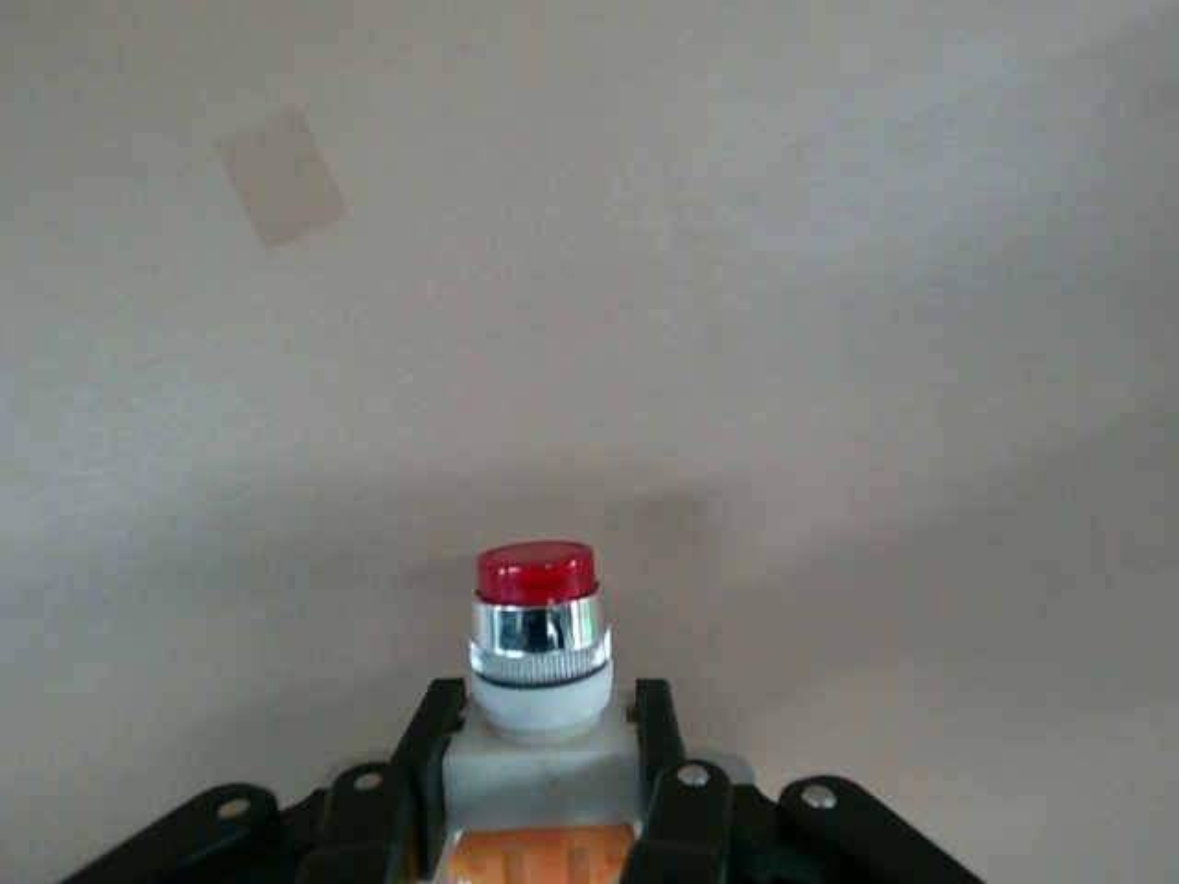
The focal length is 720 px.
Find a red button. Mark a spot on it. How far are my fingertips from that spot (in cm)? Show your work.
Where the fingertips would meet: at (550, 719), depth ~ 16.4 cm
Red button: at (542, 571), depth ~ 13.7 cm
Forward = object depth - fingertip depth = 13.7 - 16.4 = -2.7 cm
Right of the fingertips ~ 0.0 cm
Down from the fingertips ~ -3.9 cm
Total distance = sqrt(forward**2 + right**2 + down**2) = sqrt((-2.7)**2 + 0.0**2 + (-3.9)**2) = 4.7 cm
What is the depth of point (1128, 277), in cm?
18.9
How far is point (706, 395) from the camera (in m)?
0.19
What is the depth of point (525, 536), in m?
0.19
